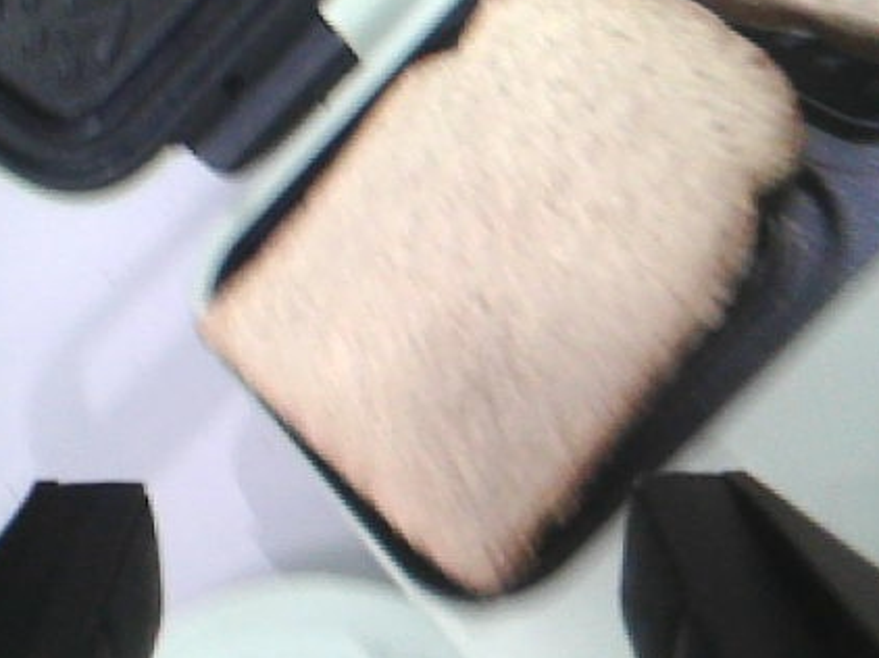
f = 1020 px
**Question:** Across, is the bread at (525,236) bigger than 5.6 cm?
**Answer:** Yes.

**Question:** distance camera the bread at (525,236)
**Answer:** The camera sees the bread at (525,236) at a depth of 23.0 cm.

